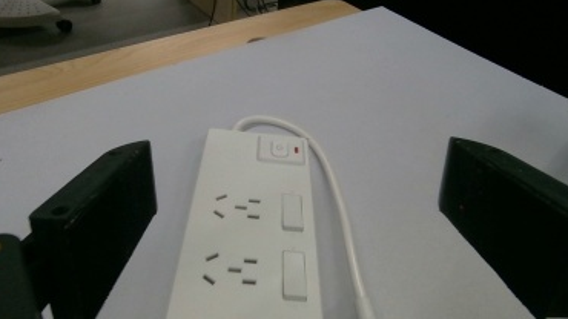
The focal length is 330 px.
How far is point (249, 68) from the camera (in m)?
0.40
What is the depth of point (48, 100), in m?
0.35
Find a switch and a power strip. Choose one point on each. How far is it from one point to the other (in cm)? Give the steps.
Switch: pixel (295, 287), depth ≈ 19.1 cm
Power strip: pixel (247, 269), depth ≈ 19.7 cm
Gap across the image ≈ 2.9 cm
Depth gap = 19.7 - 19.1 = 0.6 cm
Total distance = √(gap across the image² + depth gap²) = √(2.9² + 0.6²) = 3.0 cm
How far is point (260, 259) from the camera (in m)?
0.20
